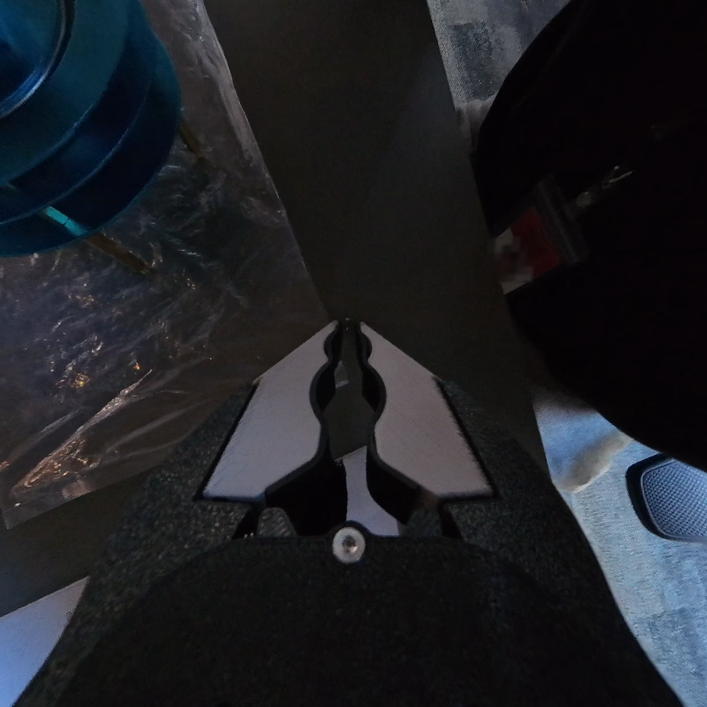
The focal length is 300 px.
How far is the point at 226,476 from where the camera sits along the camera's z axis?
0.219ft

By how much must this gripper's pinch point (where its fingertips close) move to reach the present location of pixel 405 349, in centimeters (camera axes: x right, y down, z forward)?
(2.7, 1.2, 0.2)

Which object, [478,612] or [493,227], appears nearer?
[478,612]

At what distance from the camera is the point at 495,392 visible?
154mm

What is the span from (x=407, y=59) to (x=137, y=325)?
0.22 m

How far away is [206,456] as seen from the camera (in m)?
0.07

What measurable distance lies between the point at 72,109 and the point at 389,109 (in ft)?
0.50

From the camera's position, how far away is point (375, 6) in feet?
0.59

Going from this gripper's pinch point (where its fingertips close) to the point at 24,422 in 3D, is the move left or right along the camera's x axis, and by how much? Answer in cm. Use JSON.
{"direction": "left", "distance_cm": 16.0}

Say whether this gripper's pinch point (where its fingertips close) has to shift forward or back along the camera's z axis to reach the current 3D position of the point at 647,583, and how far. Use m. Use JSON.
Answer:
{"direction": "forward", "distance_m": 0.692}

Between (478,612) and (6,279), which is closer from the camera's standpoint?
(478,612)

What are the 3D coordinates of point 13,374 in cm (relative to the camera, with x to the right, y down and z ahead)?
(-16.8, 1.0, 14.7)

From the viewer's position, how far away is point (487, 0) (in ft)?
3.61

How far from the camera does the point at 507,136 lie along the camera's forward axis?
9.63 inches

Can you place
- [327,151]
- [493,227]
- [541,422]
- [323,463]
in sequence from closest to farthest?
[323,463] → [327,151] → [493,227] → [541,422]

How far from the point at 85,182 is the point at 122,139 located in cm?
2.0

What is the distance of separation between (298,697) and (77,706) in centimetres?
2.7

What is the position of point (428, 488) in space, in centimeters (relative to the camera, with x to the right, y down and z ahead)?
(1.6, 2.9, 6.5)

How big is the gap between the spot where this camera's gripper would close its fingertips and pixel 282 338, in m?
0.04

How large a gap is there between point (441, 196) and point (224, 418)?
0.16m

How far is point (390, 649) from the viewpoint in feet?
0.13

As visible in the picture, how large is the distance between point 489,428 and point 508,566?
0.04m

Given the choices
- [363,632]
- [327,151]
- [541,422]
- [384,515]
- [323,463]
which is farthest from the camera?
[541,422]

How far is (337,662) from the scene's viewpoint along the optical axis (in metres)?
0.04

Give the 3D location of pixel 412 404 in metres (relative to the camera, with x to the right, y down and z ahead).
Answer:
(0.017, 0.015, 0.087)

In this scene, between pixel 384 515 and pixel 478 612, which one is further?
pixel 384 515

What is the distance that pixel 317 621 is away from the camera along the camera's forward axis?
0.04m
